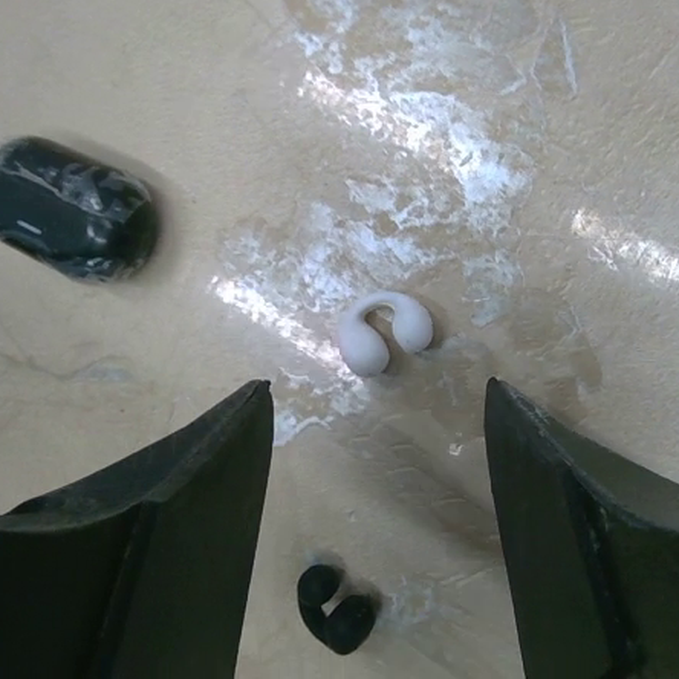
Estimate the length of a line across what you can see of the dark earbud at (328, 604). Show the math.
True size: about 2.6 cm
Endpoints: (299, 581), (368, 636)
Size in the image = sqrt((368 - 299)^2 + (636 - 581)^2) = 88 px
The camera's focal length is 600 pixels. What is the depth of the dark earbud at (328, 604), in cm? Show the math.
Distance = focal length * true size / size in the image = 600 * 2.6 / 88 = 17.7 cm
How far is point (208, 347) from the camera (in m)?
0.20
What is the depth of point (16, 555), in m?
0.05
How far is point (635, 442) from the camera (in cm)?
16.0
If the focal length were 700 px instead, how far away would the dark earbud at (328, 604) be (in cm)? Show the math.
Distance = focal length * true size / size in the image = 700 * 2.6 / 88 = 20.7 cm
